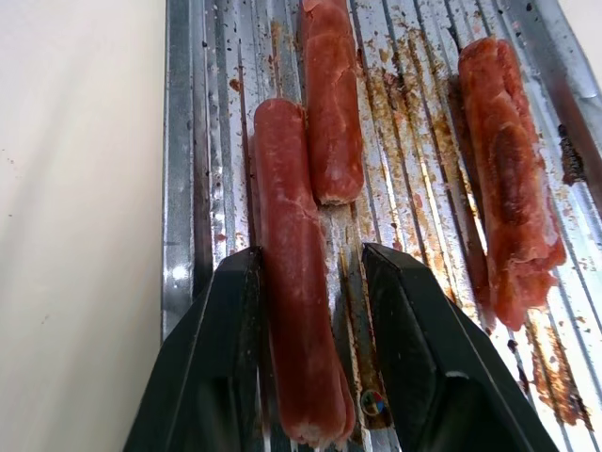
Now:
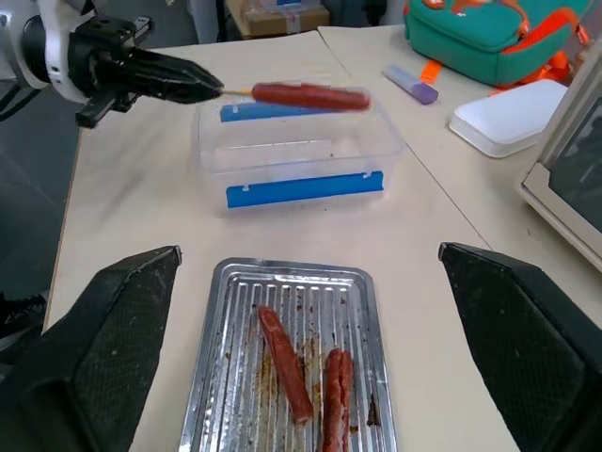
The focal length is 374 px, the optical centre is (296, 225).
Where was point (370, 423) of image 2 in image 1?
[570, 179]
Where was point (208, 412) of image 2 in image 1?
[216, 196]
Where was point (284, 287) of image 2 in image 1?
out of view
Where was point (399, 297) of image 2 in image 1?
out of view
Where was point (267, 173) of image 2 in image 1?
out of view
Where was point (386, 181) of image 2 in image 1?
out of view
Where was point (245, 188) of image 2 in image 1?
out of view
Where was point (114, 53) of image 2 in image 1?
out of view
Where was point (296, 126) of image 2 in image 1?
out of view
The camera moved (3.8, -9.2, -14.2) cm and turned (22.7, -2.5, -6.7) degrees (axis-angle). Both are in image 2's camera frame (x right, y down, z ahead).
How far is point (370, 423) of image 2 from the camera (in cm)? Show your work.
In image 1: (570, 179)
Lens distortion: small
With the camera's turn undone = (570, 179) rotated by (-22.7, 2.5, 6.7) degrees = (605, 368)
Parallax in x = 605 - 370 = 235 px
Pixels from centre = 605 - 296 = 309 px
Depth = (focal length × move right - pixels from centre × move ahead) / parallax = (374 × 3.8 - 309 × (-14.2)) / 235 = (1421.2 - (-4387.8)) / 235 = 5809 / 235 = 24.7 cm
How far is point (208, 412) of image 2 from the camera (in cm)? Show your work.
In image 1: (216, 196)
Lens distortion: small
With the camera's turn undone = (216, 196) rotated by (-22.7, 2.5, 6.7) degrees = (225, 339)
Parallax in y = 339 - 412 = -73 px
Pixels from centre = 339 - 225 = 114 px
Depth = (focal length × move down - pixels from centre × move ahead) / parallax = (374 × (-9.2) - 114 × (-14.2)) / (-73) = (-3440.8 - (-1618.8)) / (-73) = -1822 / (-73) = 25.0 cm
